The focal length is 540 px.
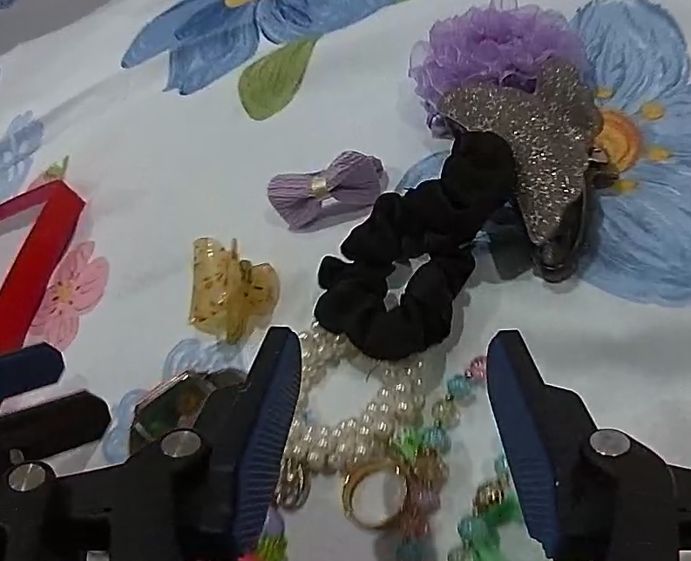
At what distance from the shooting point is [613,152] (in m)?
0.188

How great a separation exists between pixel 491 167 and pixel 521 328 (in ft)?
0.176

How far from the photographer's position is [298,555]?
0.165m

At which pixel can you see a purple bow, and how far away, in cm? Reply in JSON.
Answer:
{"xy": [326, 185], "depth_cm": 22.0}

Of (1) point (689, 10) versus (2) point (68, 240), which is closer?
(1) point (689, 10)

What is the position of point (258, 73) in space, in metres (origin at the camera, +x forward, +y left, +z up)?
(0.313, 0.056, 0.127)

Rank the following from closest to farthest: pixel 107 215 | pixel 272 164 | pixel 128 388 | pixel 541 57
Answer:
pixel 541 57
pixel 128 388
pixel 272 164
pixel 107 215

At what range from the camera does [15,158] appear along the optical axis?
46.3cm

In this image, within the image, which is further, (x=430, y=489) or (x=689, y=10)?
(x=689, y=10)

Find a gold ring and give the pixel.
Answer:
[369, 494]

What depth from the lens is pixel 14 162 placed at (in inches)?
18.29

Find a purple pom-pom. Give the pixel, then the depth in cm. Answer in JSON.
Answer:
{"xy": [491, 45], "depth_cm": 21.1}

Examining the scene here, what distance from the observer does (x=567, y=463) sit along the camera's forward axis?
7.5cm

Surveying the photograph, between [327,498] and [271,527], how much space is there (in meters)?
0.023

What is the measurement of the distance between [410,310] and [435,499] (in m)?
0.061

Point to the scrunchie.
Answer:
[404, 276]

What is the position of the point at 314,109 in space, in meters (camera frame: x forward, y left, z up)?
(0.281, 0.018, 0.092)

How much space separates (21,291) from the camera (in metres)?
0.308

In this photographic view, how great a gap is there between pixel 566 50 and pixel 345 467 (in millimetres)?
185

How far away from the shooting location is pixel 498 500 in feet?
0.456

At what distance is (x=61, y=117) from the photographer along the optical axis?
0.426 meters

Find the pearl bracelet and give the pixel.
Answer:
[369, 415]

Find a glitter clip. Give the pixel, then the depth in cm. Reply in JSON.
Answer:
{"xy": [544, 163], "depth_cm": 16.6}
